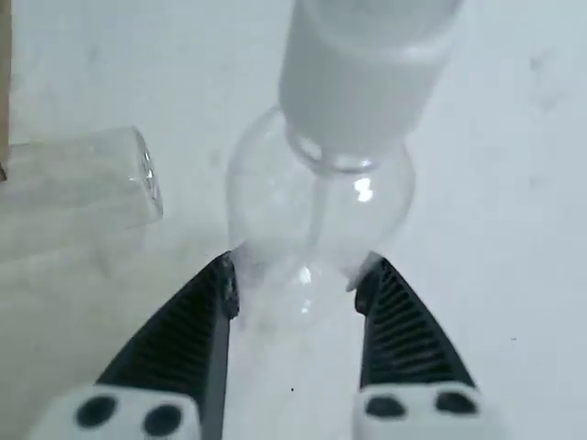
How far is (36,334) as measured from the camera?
0.591 feet

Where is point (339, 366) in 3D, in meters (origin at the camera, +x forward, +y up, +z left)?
(0.215, -0.076, -0.019)

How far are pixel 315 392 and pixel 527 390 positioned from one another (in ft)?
0.44

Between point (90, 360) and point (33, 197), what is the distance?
87 mm

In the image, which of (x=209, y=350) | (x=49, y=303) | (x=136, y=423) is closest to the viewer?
(x=136, y=423)

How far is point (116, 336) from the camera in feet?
0.62

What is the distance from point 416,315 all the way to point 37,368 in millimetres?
160

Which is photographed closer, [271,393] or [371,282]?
[371,282]

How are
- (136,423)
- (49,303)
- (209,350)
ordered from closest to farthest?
(136,423)
(209,350)
(49,303)

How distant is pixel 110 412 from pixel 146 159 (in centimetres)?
18.7

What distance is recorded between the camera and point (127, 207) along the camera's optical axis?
222 mm

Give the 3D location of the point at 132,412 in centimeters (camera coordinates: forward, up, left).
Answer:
(7.0, -3.2, 2.9)

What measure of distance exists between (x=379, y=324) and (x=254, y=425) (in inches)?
4.47

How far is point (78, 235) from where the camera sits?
20.7 centimetres

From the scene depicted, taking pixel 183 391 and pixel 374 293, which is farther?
pixel 374 293

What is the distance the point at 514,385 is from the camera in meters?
0.24

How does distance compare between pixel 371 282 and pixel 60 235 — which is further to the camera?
pixel 60 235

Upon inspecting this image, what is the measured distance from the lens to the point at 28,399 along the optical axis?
0.551ft

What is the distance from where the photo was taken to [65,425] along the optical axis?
0.07m

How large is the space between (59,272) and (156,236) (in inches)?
1.86

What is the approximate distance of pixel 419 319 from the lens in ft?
0.34

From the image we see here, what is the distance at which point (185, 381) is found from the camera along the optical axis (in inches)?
3.31

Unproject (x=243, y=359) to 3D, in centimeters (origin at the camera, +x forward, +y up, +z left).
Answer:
(19.8, -6.7, 2.8)
